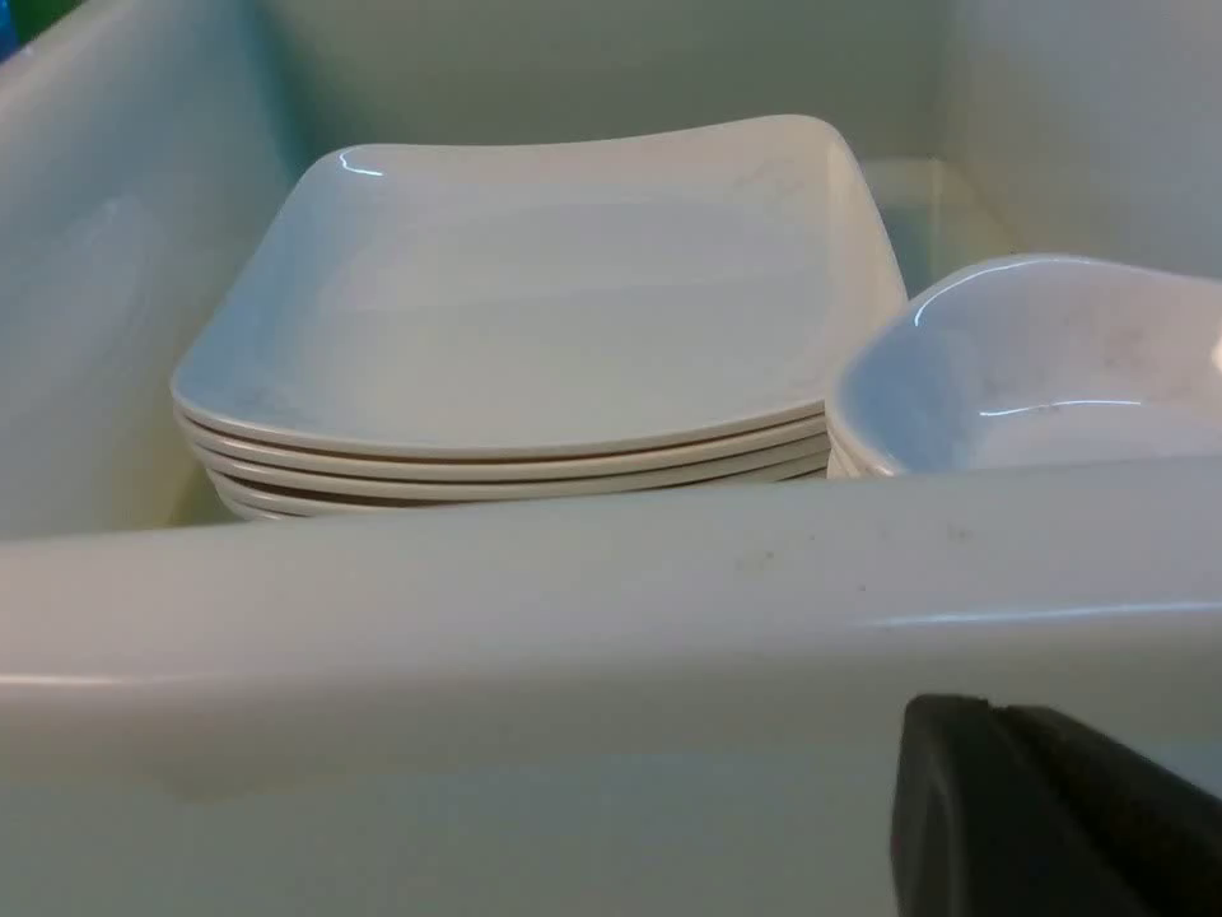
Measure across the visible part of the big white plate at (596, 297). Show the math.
True span: about 23.6 cm
Edge pixels: (213, 319), (896, 269)
Apparent span = sqrt((896 - 213)^2 + (319 - 269)^2) = 685 px
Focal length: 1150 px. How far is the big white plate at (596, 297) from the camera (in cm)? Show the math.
Distance = focal length * true span / apparent span = 1150 * 23.6 / 685 = 39.6 cm
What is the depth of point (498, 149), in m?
0.51
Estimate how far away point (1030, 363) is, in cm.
28.4
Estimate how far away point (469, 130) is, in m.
0.58
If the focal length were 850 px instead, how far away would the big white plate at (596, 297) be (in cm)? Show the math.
Distance = focal length * true span / apparent span = 850 * 23.6 / 685 = 29.3 cm
